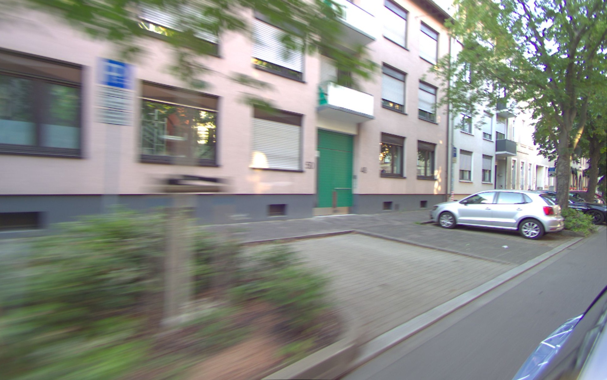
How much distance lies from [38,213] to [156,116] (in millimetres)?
6113

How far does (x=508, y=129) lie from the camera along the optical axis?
25154 mm

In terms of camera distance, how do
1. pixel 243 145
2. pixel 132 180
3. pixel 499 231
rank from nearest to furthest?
pixel 132 180 < pixel 243 145 < pixel 499 231

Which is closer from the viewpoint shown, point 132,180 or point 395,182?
point 132,180

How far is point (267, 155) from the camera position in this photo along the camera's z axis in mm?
10192

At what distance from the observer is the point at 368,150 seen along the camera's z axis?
13.3 meters

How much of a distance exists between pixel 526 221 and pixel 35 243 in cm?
1161

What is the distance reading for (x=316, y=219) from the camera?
10833mm

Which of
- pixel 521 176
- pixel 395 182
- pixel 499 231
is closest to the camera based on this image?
pixel 499 231

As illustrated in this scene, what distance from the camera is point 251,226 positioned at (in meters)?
8.71

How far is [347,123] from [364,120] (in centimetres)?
78

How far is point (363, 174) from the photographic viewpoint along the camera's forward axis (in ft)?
43.0

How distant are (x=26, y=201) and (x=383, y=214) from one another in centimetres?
1155

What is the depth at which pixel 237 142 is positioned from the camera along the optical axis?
9318 mm

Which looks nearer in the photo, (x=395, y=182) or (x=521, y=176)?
(x=395, y=182)

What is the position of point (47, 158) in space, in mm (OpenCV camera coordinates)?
(-5191, -548, 6464)

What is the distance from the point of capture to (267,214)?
396 inches

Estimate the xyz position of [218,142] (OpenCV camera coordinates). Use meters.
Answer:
(-2.31, -1.22, 9.00)

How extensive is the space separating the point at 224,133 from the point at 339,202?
18.4ft

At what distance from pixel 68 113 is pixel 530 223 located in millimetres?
12552

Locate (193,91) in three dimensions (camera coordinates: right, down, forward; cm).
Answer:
(-101, -87, 298)

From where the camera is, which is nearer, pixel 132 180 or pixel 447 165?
pixel 132 180

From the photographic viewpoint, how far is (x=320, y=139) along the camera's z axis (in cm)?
1197
